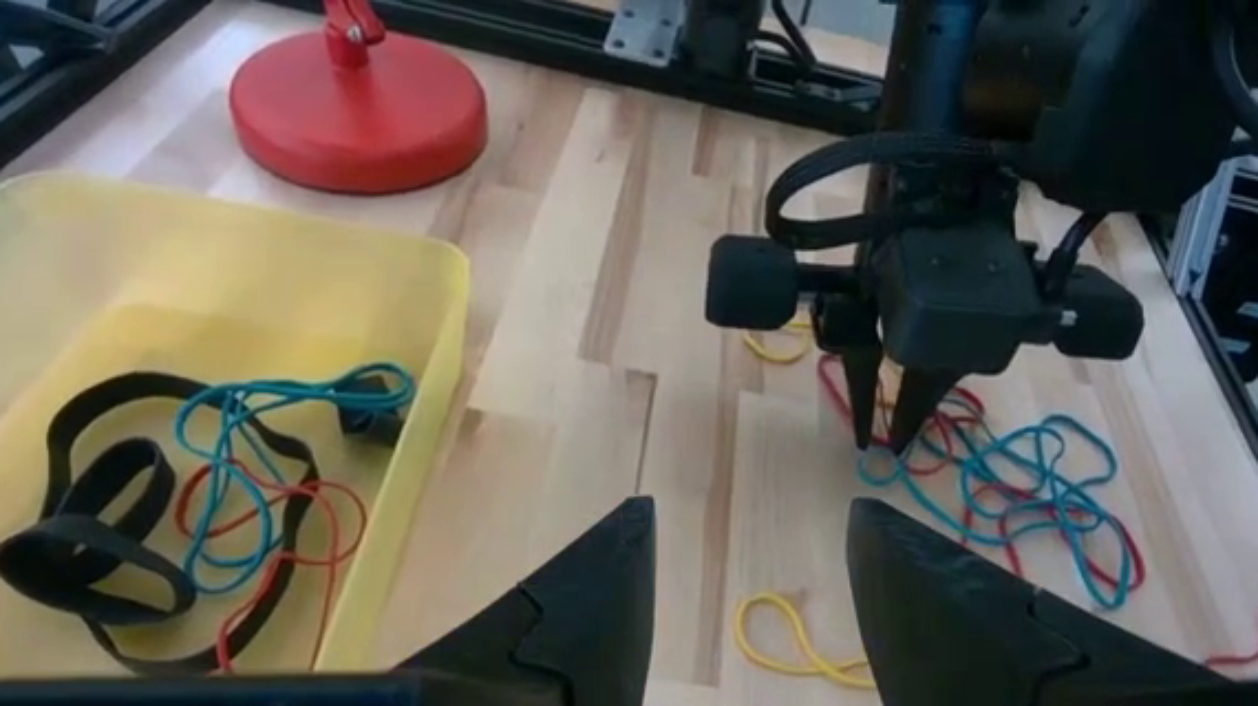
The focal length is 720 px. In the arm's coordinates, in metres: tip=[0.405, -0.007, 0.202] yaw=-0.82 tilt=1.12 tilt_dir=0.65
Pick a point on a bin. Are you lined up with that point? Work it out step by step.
Bin: at (453, 290)
Where the gripper would land, going straight down: below the picture
Error right in the picture ≈ -0.093 m
Error up in the picture ≈ 0.192 m
Picture right, in the arm's axes = (cos(yaw), sin(yaw)) = (cos(-0.82), sin(-0.82)) = (0.682, -0.731)
Picture up, in the arm's axes = (-sin(yaw), cos(yaw)) = (0.731, 0.682)
Move = error right · picture right + error up · picture up = -0.093 · (0.682, -0.731) + 0.192 · (0.731, 0.682) = (0.077, 0.199) m
Target = tip + move = (0.405, -0.007) + (0.077, 0.199) = (0.482, 0.192) m
Length of the move = √(0.077² + 0.199²) = 0.213 m
Lined up (within 0.02 m)? 0.213 ≥ 0.02, so no
